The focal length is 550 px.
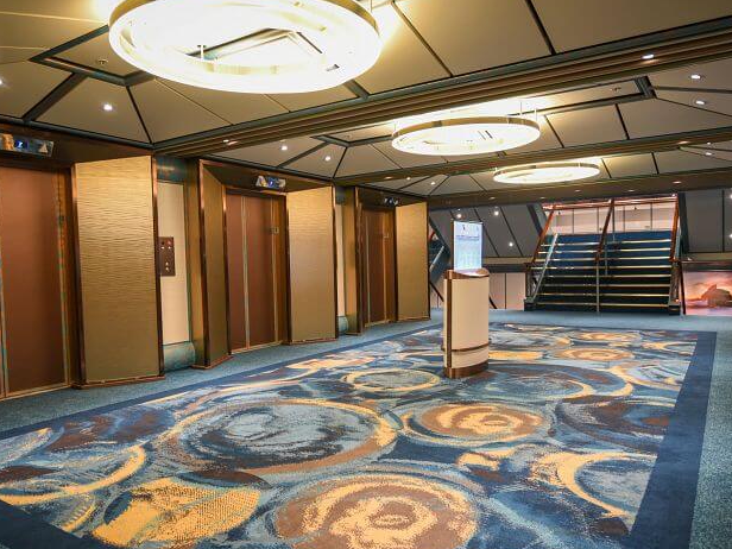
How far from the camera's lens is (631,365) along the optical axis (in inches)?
272

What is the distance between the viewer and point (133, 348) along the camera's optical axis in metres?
6.69

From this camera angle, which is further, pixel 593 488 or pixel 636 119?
pixel 636 119

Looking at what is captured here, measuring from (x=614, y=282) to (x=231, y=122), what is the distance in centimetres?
1133

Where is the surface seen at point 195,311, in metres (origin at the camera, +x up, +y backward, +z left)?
(-0.52, -7.62, 2.36)

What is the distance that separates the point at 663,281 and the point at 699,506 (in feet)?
39.5

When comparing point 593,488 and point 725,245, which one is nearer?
point 593,488

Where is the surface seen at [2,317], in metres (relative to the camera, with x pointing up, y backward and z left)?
(-0.48, -5.97, 3.97)

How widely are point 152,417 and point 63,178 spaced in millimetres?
3177

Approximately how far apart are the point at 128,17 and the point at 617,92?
5.08 meters

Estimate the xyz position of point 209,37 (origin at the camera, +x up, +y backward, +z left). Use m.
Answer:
(1.79, -4.20, 1.18)

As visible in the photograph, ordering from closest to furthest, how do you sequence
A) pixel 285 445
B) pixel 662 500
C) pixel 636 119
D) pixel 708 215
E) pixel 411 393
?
pixel 662 500 → pixel 285 445 → pixel 411 393 → pixel 636 119 → pixel 708 215

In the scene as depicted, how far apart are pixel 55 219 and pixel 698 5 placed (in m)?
6.44

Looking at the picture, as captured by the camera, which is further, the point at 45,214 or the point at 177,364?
the point at 177,364

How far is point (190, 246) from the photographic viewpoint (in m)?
7.59

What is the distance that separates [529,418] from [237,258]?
5571 mm

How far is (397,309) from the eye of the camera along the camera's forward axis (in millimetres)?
12502

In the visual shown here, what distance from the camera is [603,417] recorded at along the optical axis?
471 cm

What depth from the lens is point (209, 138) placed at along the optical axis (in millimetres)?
6529

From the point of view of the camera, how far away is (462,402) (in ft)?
17.4

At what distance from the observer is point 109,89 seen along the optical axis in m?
5.22

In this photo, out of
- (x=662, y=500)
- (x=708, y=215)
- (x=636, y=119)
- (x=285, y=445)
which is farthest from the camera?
(x=708, y=215)

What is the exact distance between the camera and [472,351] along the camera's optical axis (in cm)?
653
